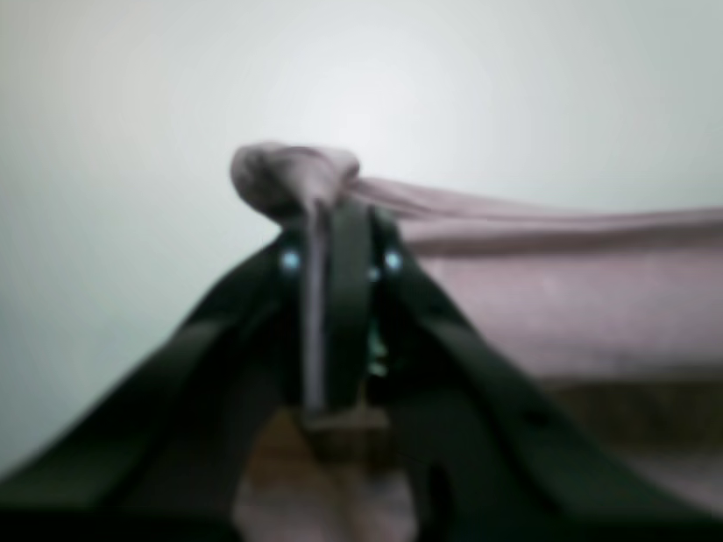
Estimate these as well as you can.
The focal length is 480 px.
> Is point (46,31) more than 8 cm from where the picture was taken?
Yes
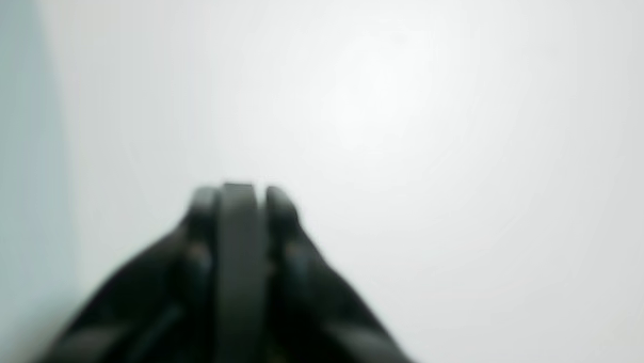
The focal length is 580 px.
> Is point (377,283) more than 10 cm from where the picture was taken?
Yes
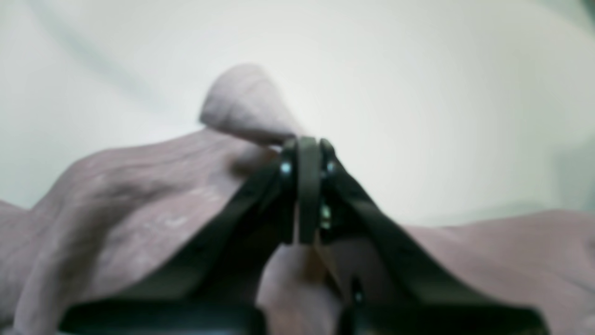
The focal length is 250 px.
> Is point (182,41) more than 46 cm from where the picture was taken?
No
